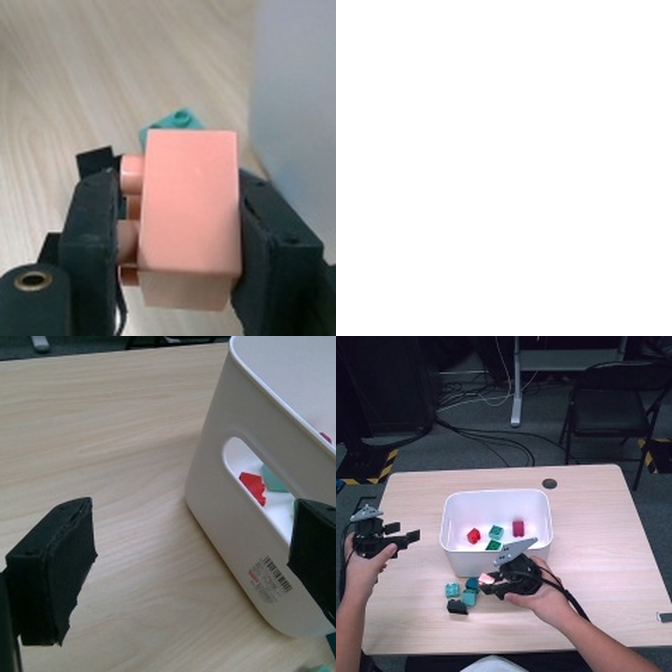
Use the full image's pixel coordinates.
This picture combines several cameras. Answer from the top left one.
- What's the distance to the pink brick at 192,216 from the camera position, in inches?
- Around 3.7 in
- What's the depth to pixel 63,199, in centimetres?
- Around 24.9 cm
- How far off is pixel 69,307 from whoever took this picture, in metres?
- Around 0.062 m
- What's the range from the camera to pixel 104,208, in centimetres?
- Around 8.4 cm
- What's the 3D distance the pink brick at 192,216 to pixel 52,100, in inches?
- Around 8.8 in
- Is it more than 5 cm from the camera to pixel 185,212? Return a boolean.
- True
